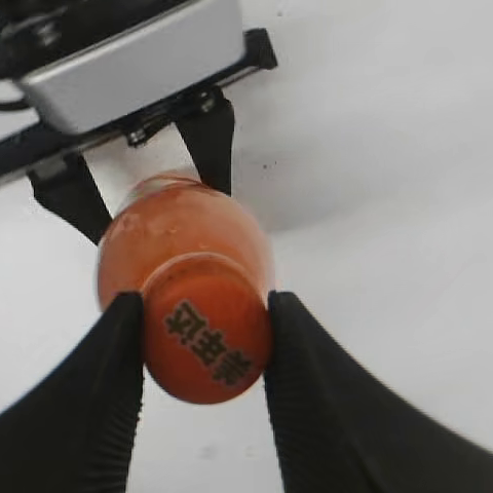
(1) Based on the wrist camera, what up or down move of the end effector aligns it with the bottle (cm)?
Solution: Up by 1.2 cm.
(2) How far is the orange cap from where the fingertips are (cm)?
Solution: 1.4 cm.
